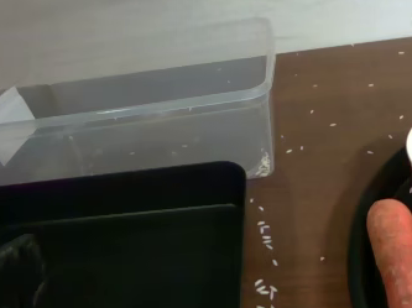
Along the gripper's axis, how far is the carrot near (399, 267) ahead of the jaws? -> That'd be 10.4cm.
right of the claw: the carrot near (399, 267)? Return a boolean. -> True
